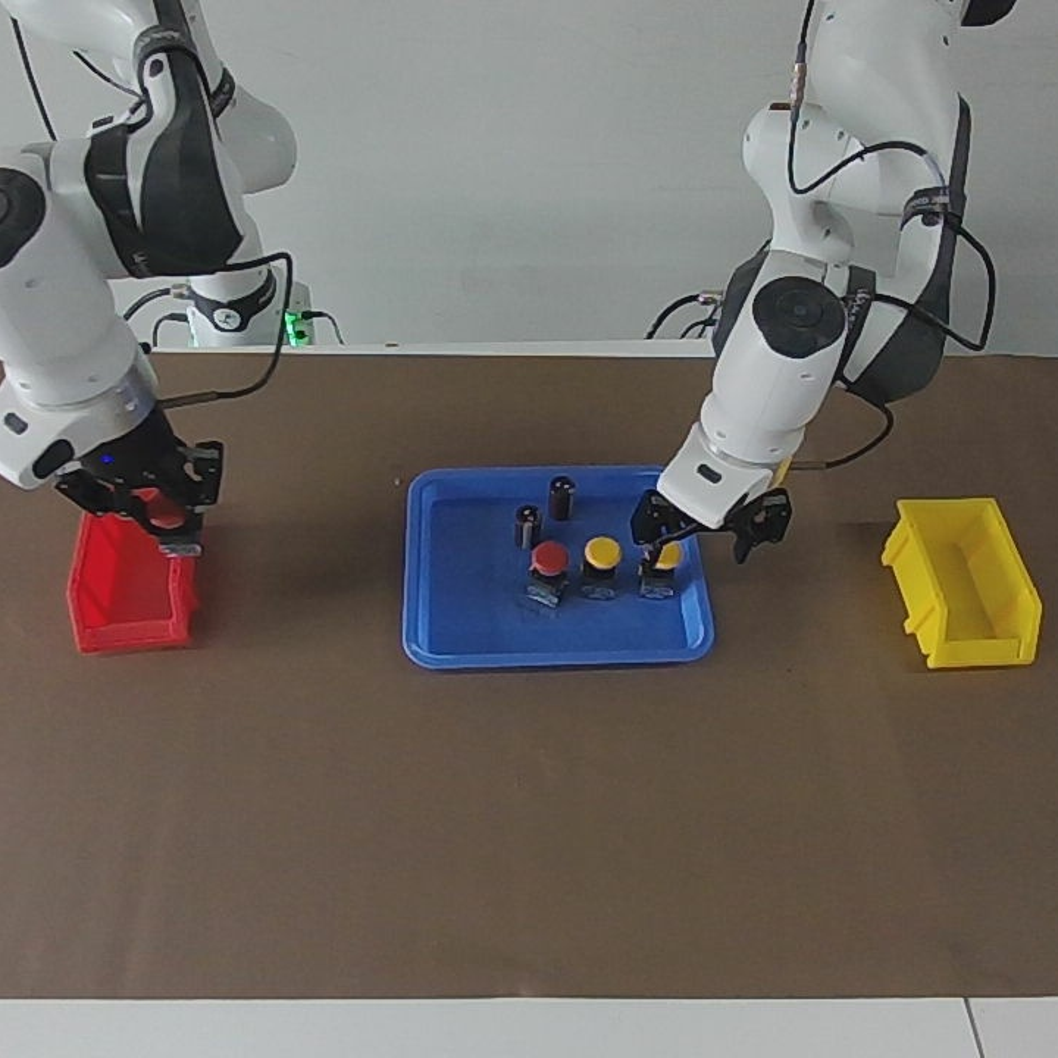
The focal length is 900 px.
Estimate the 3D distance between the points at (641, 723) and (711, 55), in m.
1.21
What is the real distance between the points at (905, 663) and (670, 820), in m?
0.32
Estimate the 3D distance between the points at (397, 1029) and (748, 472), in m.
0.56
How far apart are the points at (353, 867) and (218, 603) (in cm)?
33.6
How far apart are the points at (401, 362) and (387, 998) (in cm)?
78.0
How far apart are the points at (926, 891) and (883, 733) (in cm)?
15.4
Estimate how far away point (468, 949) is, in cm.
80.3
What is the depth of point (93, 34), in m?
0.69
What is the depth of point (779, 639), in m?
0.99
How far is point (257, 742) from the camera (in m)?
0.91
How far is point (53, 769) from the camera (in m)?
0.89
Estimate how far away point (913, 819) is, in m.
0.88
